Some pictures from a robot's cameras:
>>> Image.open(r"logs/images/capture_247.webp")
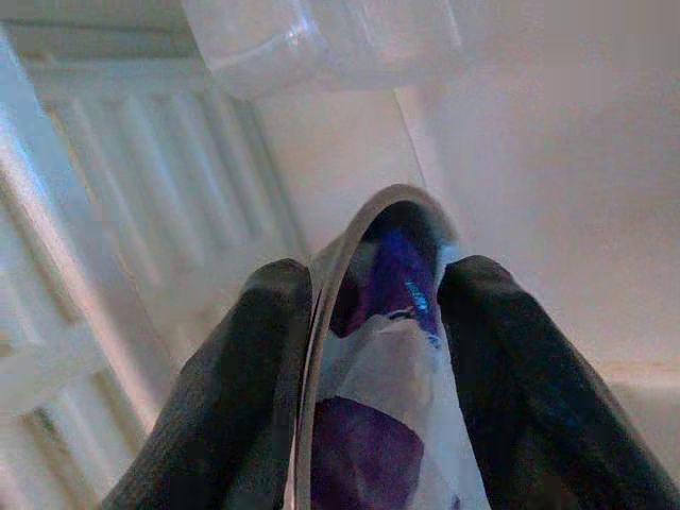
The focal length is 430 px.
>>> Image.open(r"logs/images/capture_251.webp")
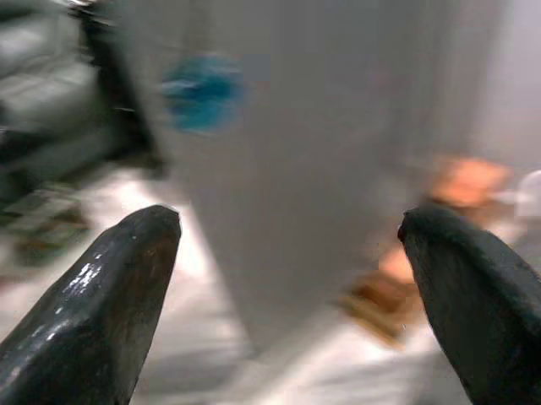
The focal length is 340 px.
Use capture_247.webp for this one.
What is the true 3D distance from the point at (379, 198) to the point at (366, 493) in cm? About 7 cm
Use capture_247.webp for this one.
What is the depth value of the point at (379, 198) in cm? About 11 cm
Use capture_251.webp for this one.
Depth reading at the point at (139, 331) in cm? About 7 cm
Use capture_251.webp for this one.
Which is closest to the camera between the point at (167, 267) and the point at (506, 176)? The point at (167, 267)
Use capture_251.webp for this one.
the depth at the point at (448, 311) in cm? About 8 cm
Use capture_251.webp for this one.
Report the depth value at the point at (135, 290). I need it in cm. About 7 cm
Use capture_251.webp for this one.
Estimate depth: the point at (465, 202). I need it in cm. About 85 cm
